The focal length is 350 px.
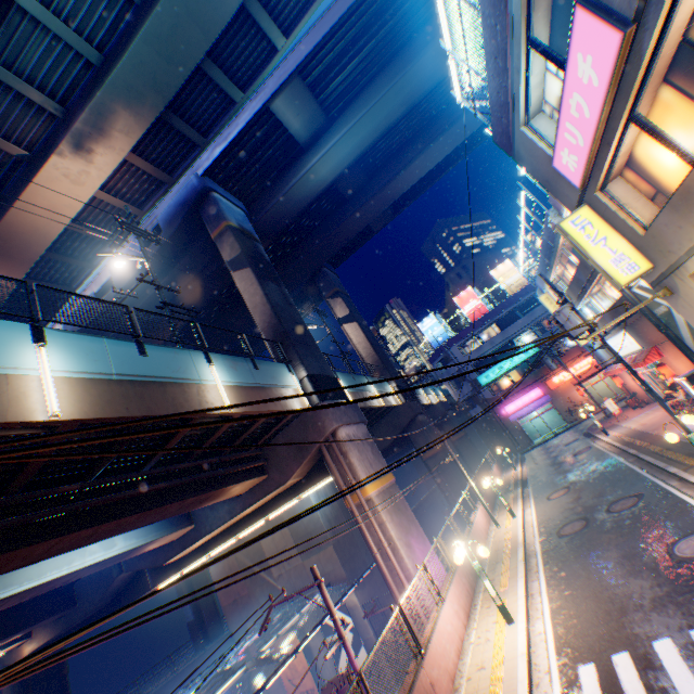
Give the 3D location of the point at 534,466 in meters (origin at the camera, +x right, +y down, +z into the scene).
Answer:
(15.67, 10.04, 29.08)

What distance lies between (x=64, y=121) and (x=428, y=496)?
2167 inches

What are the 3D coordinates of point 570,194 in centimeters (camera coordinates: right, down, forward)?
(661, -450, 1025)

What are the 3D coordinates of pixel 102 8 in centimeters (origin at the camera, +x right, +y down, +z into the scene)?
(-934, -1295, 1326)

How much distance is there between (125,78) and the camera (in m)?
14.1

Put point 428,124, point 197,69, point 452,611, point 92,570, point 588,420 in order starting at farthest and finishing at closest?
1. point 588,420
2. point 428,124
3. point 197,69
4. point 92,570
5. point 452,611

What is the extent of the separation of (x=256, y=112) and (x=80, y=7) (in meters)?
8.72

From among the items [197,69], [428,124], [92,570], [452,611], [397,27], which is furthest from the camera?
[428,124]

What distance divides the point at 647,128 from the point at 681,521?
1078 centimetres

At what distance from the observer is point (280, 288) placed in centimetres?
2091

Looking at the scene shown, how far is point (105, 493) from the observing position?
10.5 meters

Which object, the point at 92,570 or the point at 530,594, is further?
the point at 92,570

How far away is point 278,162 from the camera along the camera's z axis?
23.7 m

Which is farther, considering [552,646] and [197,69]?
[197,69]

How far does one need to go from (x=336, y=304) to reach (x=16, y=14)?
24.6 m

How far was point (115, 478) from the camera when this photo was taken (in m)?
10.6

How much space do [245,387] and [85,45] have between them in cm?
1487

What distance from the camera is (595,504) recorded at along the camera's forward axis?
14.7m

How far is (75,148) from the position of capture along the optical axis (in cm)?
1516

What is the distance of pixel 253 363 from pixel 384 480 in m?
8.11

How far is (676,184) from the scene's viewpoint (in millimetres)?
7551

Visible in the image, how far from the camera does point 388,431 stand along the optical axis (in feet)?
93.4

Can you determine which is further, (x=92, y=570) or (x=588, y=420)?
(x=588, y=420)
